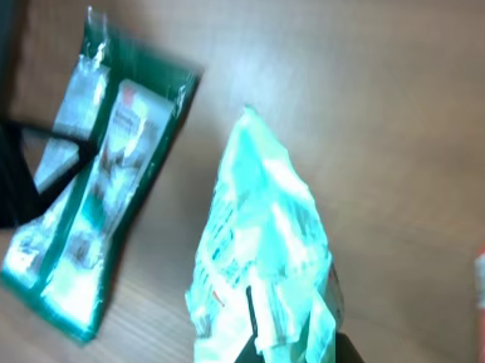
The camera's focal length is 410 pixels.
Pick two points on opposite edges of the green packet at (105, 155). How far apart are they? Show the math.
Real size ≈ 29.2 cm
Opposite edges: (49, 321), (142, 47)
Apparent size = sqrt((142 - 49)^2 + (321 - 47)^2) = 289 px
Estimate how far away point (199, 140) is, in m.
0.361
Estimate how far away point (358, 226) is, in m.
0.307
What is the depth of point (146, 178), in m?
0.372
